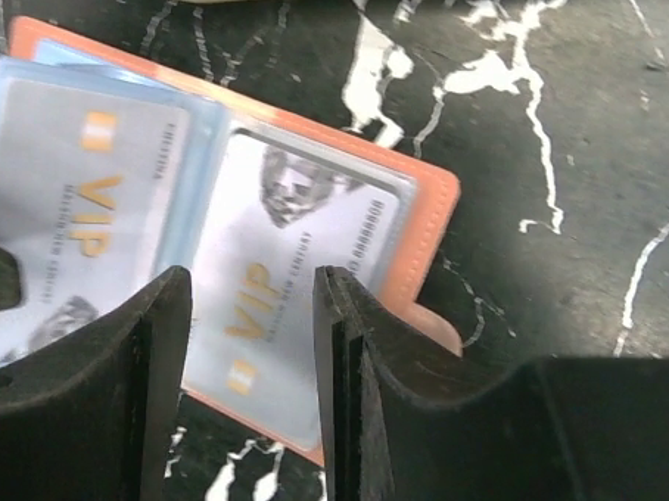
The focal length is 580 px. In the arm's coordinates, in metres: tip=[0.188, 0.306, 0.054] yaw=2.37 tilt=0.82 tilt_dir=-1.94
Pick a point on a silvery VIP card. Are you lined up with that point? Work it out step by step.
Silvery VIP card: at (292, 212)
Going straight down, the gripper lands at: (288, 255)
Error right in the picture ~ 0.002 m
Error up in the picture ~ 0.013 m
Picture right, in the arm's axes = (cos(yaw), sin(yaw)) = (cos(2.37), sin(2.37)) = (-0.717, 0.697)
Picture up, in the arm's axes = (-sin(yaw), cos(yaw)) = (-0.697, -0.717)
Move = error right * picture right + error up * picture up = 0.002 * (-0.717, 0.697) + 0.013 * (-0.697, -0.717) = (-0.010, -0.008) m
New position = tip + move = (0.188, 0.306) + (-0.010, -0.008) = (0.178, 0.298) m
Length of the move = sqrt((-0.010)**2 + (-0.008)**2) = 0.013 m
Lined up (within 0.02 m)? 0.013 < 0.02, so yes
